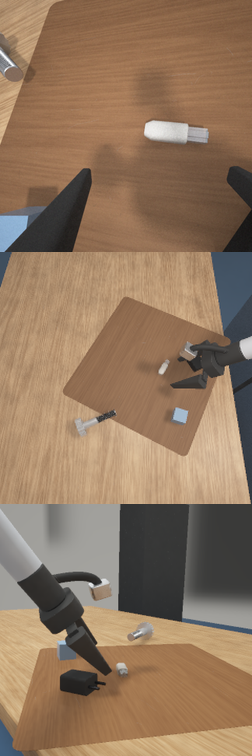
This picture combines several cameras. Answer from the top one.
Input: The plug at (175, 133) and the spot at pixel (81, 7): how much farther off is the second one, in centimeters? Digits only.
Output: 10.6
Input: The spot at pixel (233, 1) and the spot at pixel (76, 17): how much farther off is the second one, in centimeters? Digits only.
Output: 5.7
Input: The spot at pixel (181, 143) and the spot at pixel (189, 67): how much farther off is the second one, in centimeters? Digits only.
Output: 3.0
